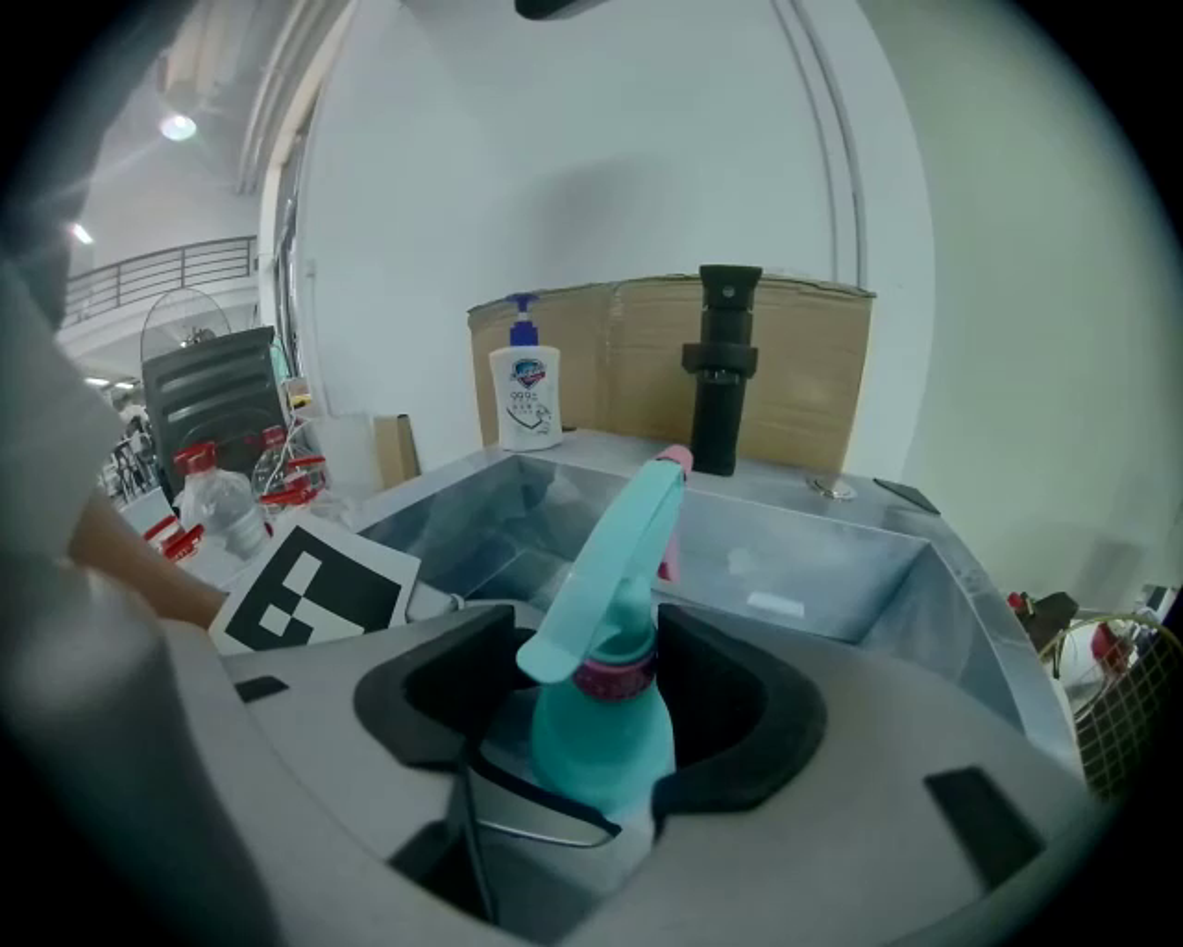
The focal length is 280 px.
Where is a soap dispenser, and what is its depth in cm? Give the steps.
Location: (525, 389)
Edges: (523, 293), (527, 448)
Apparent span = sqrt((527 - 523)^2 + (448 - 293)^2) = 155 px
True span ≈ 17.3 cm
Depth = focal length * true span / apparent span = 280 * 17.3 / 155 = 31.3 cm
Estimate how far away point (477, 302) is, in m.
0.472
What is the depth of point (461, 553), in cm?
26.7
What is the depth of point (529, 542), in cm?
35.6
